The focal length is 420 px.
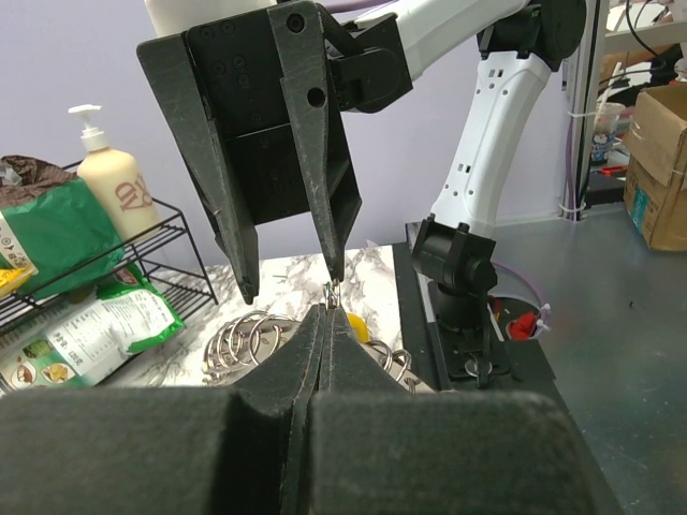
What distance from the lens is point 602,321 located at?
52.2cm

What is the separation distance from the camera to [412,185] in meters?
0.773

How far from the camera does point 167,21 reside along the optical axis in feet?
0.605

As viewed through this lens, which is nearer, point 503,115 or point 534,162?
point 503,115

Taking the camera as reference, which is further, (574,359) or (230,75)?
(574,359)

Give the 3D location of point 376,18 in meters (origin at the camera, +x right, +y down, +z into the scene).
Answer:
(0.022, -0.184, 0.314)

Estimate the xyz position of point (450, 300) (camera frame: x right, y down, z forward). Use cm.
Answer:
(12.8, 4.7, 51.6)

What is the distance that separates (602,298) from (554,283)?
64mm

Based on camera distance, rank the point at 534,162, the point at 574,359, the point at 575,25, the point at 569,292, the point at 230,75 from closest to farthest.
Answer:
1. the point at 230,75
2. the point at 575,25
3. the point at 574,359
4. the point at 569,292
5. the point at 534,162

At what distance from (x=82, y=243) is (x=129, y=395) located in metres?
0.569

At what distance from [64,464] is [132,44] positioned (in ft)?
2.627

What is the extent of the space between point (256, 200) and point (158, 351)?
47.2cm

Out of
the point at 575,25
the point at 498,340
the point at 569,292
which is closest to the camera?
the point at 575,25

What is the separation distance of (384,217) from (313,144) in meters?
0.635

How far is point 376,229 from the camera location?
0.821m

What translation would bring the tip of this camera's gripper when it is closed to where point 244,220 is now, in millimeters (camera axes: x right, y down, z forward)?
(-40, -38, 42)

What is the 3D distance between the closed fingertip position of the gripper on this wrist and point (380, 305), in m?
0.485

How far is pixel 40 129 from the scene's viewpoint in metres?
0.738

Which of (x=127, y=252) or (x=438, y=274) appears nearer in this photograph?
(x=438, y=274)

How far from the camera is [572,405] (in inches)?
16.78

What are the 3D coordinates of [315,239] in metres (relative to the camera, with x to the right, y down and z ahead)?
(-0.061, -0.045, 0.825)

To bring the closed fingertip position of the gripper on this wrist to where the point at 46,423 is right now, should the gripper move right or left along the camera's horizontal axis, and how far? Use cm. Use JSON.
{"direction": "left", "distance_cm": 1.7}

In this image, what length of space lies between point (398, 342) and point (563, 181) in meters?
0.449

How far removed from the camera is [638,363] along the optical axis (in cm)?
45.8

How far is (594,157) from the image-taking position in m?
0.809

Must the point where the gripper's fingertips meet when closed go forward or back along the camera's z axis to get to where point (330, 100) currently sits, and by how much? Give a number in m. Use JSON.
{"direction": "forward", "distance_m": 0.044}

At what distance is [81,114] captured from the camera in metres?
0.538
